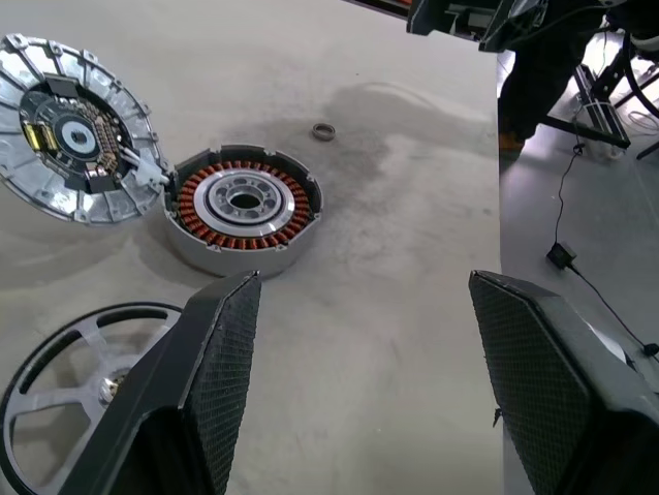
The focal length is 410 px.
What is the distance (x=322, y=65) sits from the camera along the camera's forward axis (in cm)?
42.5

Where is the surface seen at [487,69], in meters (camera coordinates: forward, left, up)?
(0.519, -0.202, 0.230)

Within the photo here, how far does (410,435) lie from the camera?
19.0 cm

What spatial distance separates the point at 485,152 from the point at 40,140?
346 mm

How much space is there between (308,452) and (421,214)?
18.6 cm

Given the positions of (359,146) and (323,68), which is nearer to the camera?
(359,146)

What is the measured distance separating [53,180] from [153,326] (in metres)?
0.08

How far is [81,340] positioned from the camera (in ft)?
0.60

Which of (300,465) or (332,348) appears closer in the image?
(300,465)

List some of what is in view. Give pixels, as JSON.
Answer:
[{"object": "small ring", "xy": [324, 130]}]

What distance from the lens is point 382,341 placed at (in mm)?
221

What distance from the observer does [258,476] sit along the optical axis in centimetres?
16.5

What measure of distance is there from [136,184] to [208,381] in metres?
0.17

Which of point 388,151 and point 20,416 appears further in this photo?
point 388,151

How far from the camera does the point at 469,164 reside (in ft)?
1.18

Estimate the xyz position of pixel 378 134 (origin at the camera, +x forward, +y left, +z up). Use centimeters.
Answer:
(35.9, -4.3, 10.0)

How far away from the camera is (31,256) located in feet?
0.69

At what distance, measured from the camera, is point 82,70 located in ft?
0.65
